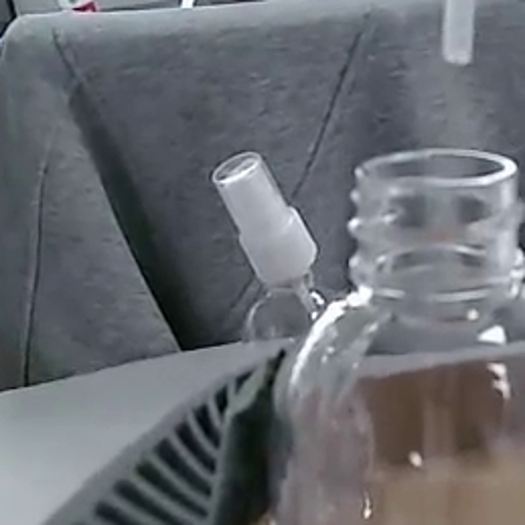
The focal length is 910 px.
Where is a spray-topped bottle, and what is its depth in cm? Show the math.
Location: (278, 244)
Edges: (244, 250), (311, 237)
Size in the image = sqrt((311 - 244)^2 + (250 - 237)^2) = 68 px
Actual size ≈ 2.3 cm
Distance = focal length * actual size / size in the image = 910 * 2.3 / 68 = 30.8 cm
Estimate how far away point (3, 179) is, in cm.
45.5
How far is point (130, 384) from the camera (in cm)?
46.6
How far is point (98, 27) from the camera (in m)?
0.433
